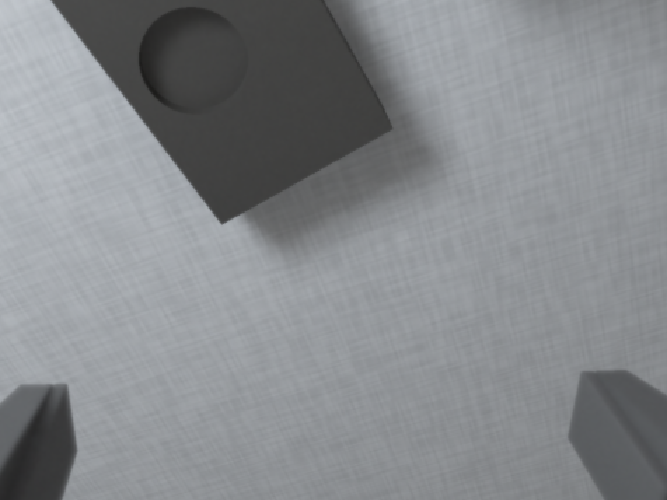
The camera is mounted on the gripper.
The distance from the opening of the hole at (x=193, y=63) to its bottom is 0.3 inches.
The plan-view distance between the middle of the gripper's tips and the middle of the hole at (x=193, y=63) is 1.3 inches.
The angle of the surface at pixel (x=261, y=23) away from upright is 90 deg.
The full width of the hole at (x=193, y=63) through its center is 1.8 inches.
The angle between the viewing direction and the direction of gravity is 33 deg.
